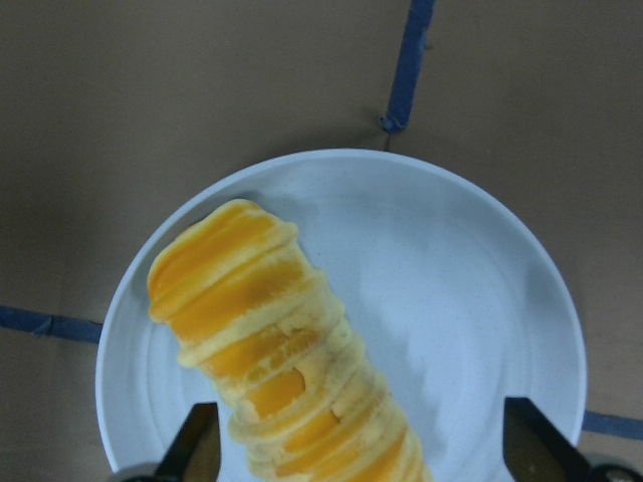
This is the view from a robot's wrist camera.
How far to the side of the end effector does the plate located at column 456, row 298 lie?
Right: 4.9 centimeters.
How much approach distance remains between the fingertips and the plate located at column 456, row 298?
Approximately 5.9 centimeters.
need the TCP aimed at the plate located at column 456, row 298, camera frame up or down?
Up.
